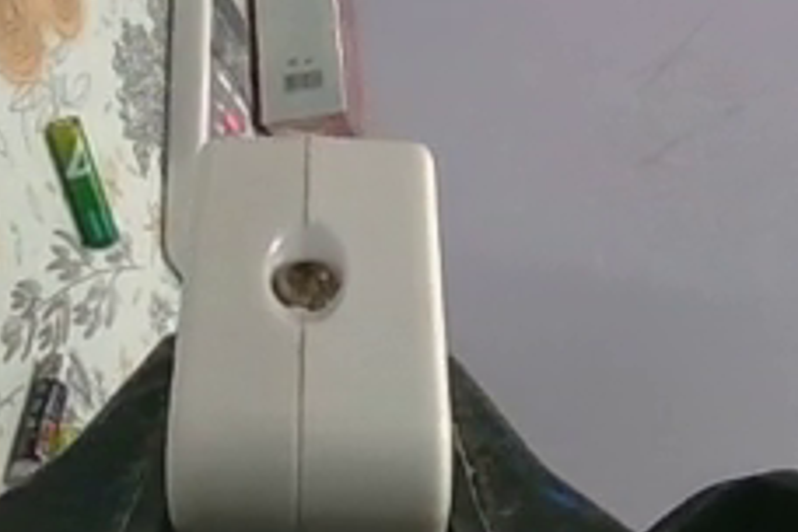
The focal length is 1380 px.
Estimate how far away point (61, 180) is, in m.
0.430
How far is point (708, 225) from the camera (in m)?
0.781
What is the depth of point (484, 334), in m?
0.816
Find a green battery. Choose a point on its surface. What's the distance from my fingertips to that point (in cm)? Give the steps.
Where the fingertips would meet: pixel (317, 378), depth: about 14.9 cm
Green battery: pixel (82, 183), depth: about 43.2 cm
Ahead = object depth - fingertip depth = 43.2 - 14.9 = 28.3 cm
Right of the fingertips: about -7.6 cm
Down from the fingertips: about -2.7 cm
Total distance = sqrt(ahead^2 + right^2 + down^2) = sqrt(28.3^2 + (-7.6)^2 + (-2.7)^2) = 29.4 cm
